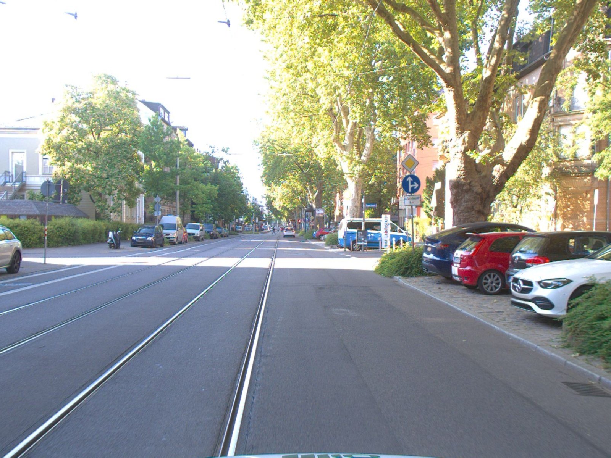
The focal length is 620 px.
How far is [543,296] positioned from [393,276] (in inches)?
385

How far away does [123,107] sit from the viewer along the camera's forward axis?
5254cm

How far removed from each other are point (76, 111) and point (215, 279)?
123 feet

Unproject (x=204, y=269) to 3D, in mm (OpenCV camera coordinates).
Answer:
(-3609, 1369, 21998)

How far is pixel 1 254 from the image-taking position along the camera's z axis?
18750 mm

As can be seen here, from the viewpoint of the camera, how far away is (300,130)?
5710 cm

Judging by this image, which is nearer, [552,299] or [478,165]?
[552,299]

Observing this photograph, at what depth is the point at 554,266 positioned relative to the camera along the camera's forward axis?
10048 millimetres

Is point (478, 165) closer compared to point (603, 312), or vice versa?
point (603, 312)

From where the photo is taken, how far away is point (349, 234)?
4019cm

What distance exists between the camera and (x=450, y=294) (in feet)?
46.8

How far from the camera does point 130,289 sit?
15.0 m

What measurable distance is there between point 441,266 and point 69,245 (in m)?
31.7

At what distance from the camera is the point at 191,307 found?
1185cm

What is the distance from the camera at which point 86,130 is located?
50640 mm

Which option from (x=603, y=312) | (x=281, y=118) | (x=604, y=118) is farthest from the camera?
(x=281, y=118)

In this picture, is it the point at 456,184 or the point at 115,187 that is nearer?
the point at 456,184

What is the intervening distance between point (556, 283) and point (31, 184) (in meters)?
56.0

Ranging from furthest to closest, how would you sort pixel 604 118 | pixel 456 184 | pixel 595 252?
pixel 604 118 → pixel 456 184 → pixel 595 252

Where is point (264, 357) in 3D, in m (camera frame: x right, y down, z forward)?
(-0.49, 1.44, 7.29)

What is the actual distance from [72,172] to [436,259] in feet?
127

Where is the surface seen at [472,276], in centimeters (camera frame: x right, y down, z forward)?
(387, 105, 1433)

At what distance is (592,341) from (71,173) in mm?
46173
